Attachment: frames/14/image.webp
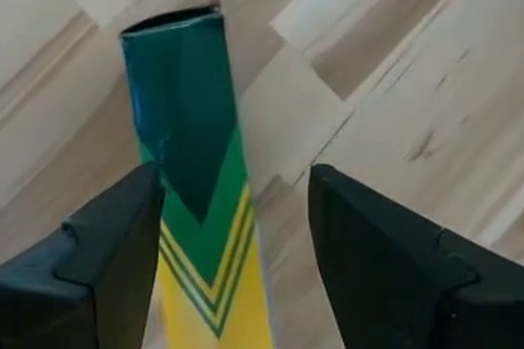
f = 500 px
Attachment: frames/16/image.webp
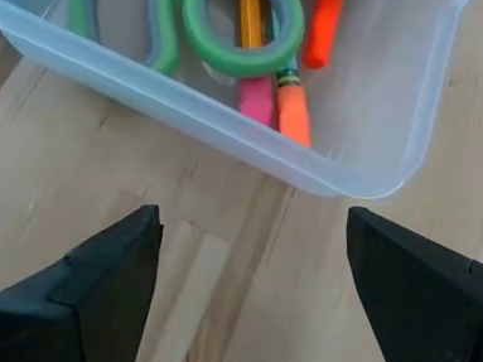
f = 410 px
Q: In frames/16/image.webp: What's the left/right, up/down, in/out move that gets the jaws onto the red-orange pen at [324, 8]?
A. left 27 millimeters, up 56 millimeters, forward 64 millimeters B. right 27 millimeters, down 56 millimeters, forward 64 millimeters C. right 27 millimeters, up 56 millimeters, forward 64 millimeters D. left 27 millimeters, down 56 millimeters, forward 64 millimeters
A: C
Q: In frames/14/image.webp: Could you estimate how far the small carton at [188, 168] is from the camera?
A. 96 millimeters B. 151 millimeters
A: B
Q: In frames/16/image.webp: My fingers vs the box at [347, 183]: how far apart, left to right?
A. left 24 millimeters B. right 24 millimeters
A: B
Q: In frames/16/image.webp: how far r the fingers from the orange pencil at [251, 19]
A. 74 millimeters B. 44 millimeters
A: A
